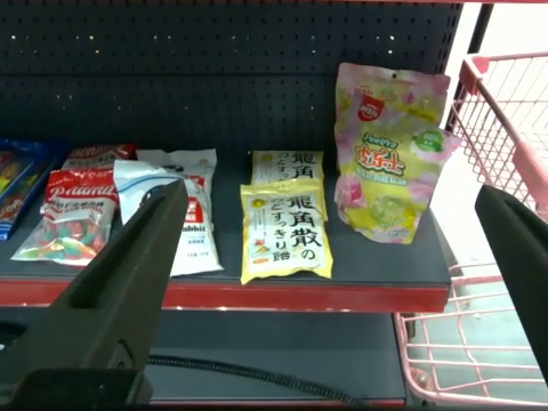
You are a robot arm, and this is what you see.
Range to the spot at (482, 271)? 38.2 in.
Distance of the spot at (328, 193) relative to the spot at (400, 130)? 7.1 in.
Tell me how much more distant the spot at (414, 332) is than the spot at (328, 193). 8.9 in.
distance from camera to the spot at (443, 19)? 20.7 in.
Could you estimate how far the spot at (461, 81) is from the camera? 20.7 in.
Of the two, the spot at (504, 362) and the spot at (400, 130), which is closest to the camera? The spot at (400, 130).
